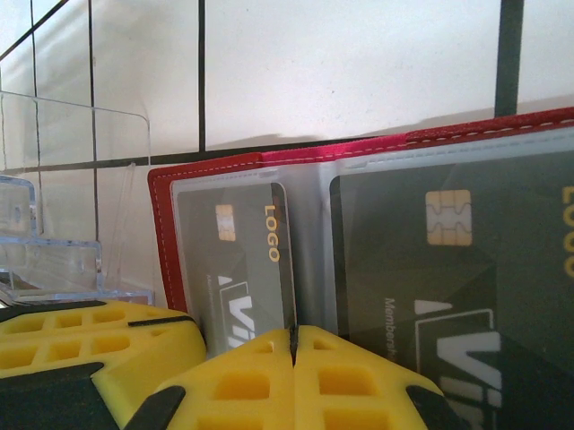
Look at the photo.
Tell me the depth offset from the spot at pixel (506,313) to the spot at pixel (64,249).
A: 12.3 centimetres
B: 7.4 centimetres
B
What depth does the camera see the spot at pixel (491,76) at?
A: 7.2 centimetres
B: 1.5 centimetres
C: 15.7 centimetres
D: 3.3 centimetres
A
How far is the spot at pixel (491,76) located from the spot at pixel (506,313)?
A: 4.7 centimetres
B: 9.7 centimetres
A
